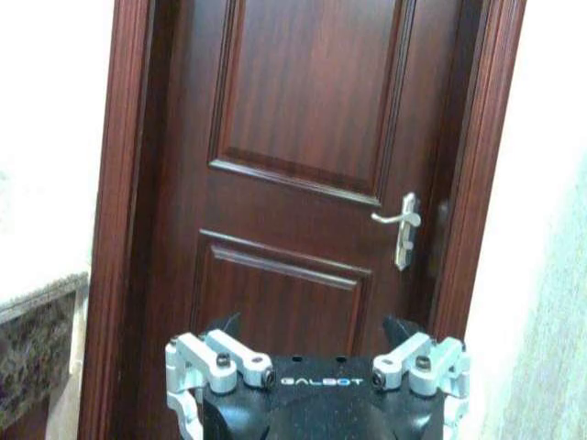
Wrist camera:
**Estimate how far the surface at column 281, row 103 lies from the surface at column 532, row 83 in the physical scene. Use cm. No need to be exact. Just the number.**
54

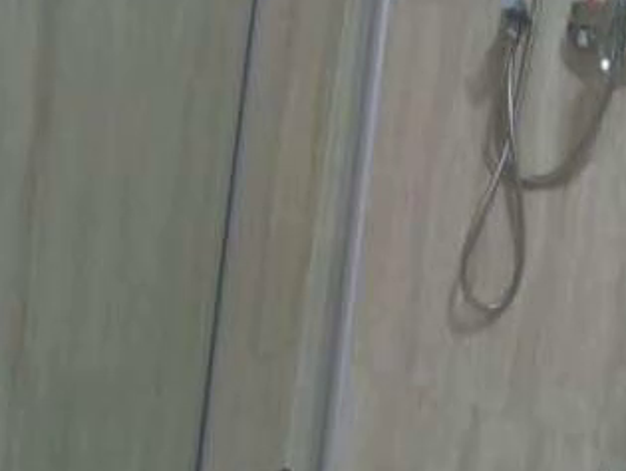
**Estimate how far the surface at column 523, row 402 lies from the surface at column 410, row 96 in the physical scene. Use cm. No need to be exact. Just the number.**
49

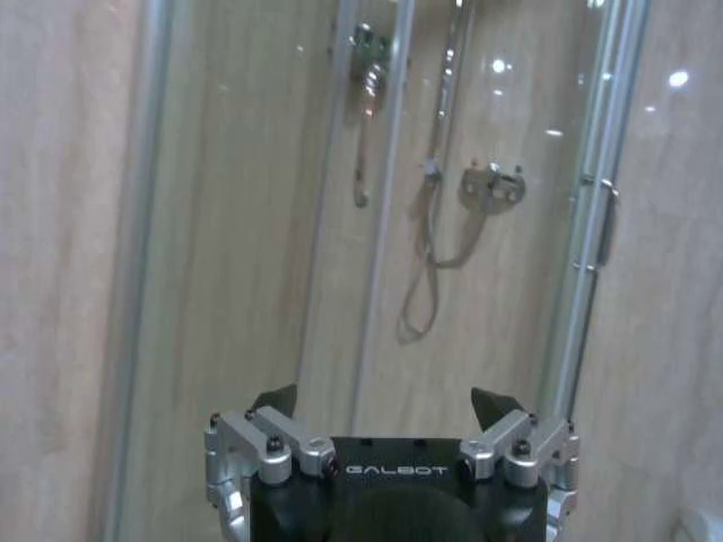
**Estimate how far the surface at column 428, row 133 lies from the surface at column 88, row 246 in the physical scene. Use cm. No need to be exact. Just the number.**
100

